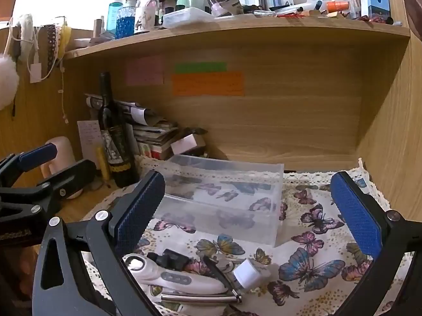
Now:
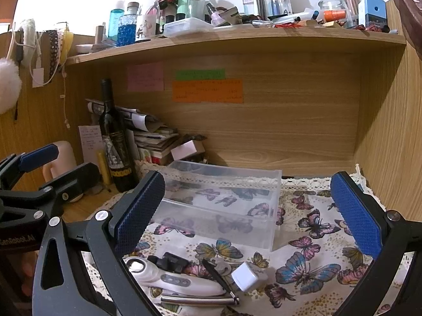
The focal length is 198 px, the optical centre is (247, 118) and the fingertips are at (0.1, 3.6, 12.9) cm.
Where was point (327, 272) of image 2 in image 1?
[331, 268]
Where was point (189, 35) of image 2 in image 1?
[189, 25]
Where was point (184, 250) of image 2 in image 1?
[184, 246]
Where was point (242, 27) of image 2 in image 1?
[244, 17]
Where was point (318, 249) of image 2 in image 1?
[321, 244]
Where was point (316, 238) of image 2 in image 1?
[319, 233]
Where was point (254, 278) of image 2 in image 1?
[257, 275]
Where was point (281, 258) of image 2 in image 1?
[284, 254]
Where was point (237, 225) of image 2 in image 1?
[238, 220]
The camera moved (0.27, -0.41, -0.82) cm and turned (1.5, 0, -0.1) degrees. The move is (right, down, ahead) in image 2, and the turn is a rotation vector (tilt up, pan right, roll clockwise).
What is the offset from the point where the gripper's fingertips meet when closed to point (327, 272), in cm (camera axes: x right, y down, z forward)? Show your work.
Match in image 1: (331, 268)
Lens distortion: too large to triangulate
Depth by eye ≈ 20.5 cm
Right of the camera ≈ 11.7 cm
Down from the camera ≈ 22.3 cm
From the fingertips = (right, down, depth) − fingertips = (11.7, 22.3, 20.5) − (0.1, 3.6, 12.9) = (11.6, 18.7, 7.6) cm
Between the fingers? no
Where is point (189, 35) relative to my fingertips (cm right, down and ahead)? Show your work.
Match in image 1: (189, 25)
Lens distortion: too large to triangulate
Depth by eye ≈ 28.5 cm
Right of the camera ≈ -9.2 cm
Down from the camera ≈ -13.3 cm
From the fingertips = (right, down, depth) − fingertips = (-9.2, -13.3, 28.5) − (0.1, 3.6, 12.9) = (-9.3, -16.9, 15.6) cm
Between the fingers? no
